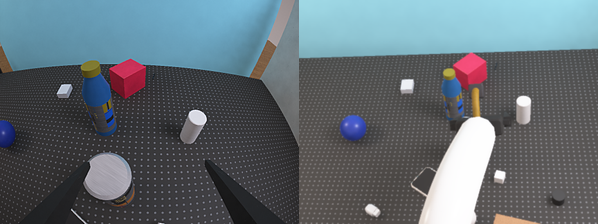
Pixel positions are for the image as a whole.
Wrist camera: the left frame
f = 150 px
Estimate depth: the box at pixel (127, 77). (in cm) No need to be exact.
35 centimetres
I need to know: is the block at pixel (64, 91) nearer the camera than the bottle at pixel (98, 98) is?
no
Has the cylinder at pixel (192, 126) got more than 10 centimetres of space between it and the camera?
yes
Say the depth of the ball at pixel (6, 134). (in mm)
236 millimetres
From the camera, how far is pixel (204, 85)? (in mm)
453 millimetres
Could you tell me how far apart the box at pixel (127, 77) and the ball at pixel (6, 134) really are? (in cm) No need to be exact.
33 centimetres
